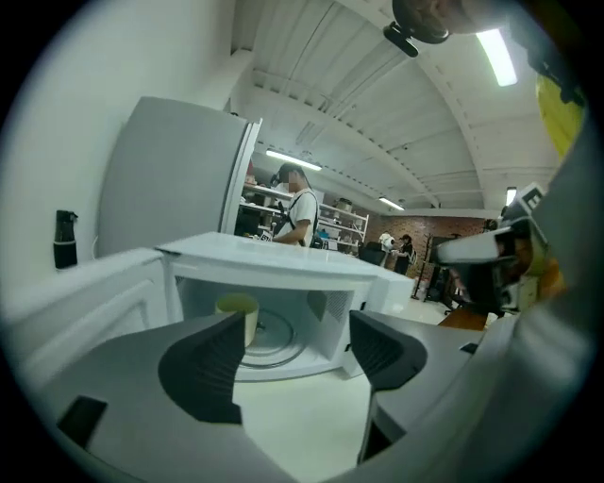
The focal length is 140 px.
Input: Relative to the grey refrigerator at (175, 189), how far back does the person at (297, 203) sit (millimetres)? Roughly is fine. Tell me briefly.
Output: Close to 702 mm.
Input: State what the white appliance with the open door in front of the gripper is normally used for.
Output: Heating food and drinks
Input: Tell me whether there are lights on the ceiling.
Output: Yes, there are
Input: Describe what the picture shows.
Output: A two-jawed gripper is in front of an open white microwave with a pale cup inside, with a large grey refrigerator, shelves and people in the room behind.
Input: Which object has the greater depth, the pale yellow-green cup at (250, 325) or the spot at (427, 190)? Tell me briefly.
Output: I'd go with the spot at (427, 190).
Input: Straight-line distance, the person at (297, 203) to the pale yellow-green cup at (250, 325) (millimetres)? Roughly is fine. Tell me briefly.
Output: 972 mm or so.
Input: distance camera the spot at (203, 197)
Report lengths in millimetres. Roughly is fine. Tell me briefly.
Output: 453 mm.
